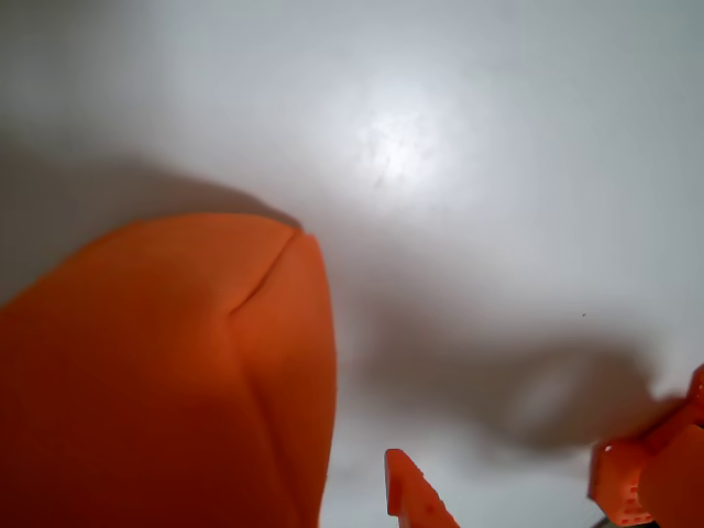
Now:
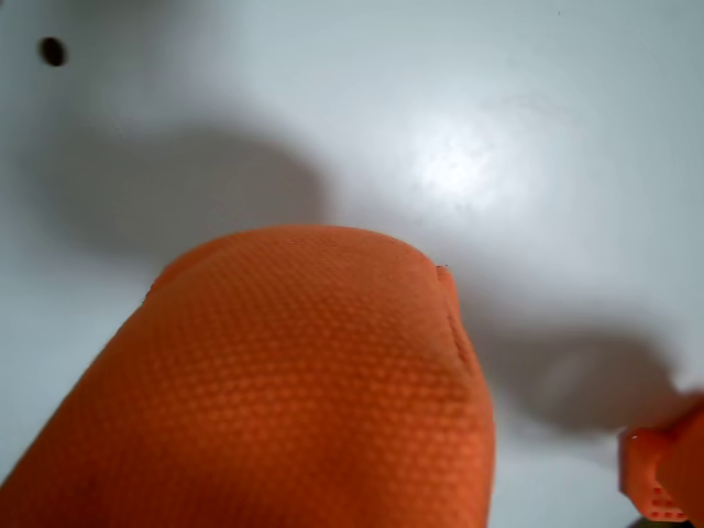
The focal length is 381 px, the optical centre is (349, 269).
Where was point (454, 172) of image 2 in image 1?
[428, 164]
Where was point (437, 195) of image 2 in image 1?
[405, 195]
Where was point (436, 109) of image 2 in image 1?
[405, 76]
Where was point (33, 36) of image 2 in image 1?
out of view
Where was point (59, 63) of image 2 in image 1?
out of view
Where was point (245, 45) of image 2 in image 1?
out of view
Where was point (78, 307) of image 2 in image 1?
out of view
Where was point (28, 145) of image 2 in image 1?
out of view
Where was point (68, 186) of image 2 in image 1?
out of view
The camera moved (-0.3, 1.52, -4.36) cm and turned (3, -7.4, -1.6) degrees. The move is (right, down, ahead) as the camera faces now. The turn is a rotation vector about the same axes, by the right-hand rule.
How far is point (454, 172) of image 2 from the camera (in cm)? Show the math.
Same point in image 1: (428, 164)
Lens distortion: small
Without the rotation = (428, 164) rotated by (-3, 7.4, 1.6) degrees = (482, 185)
Disparity in x = 482 - 454 = 28 px
Pixels from centre = 482 - 349 = 133 px
Depth = (focal length × move right - pixels from centre × move ahead) / disparity = (381 × (-0.3) - 133 × (-4.36)) / 28 = (-114.3 - (-579.88)) / 28 = 465.58 / 28 = 16.6 cm
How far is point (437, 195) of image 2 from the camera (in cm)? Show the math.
Same point in image 1: (405, 195)
Lens distortion: small
Without the rotation = (405, 195) rotated by (-3, 7.4, 1.6) degrees = (458, 216)
Disparity in x = 458 - 437 = 21 px
Pixels from centre = 458 - 349 = 109 px
Depth = (focal length × move right - pixels from centre × move ahead) / disparity = (381 × (-0.3) - 109 × (-4.36)) / 21 = (-114.3 - (-475.24)) / 21 = 360.94 / 21 = 17.2 cm
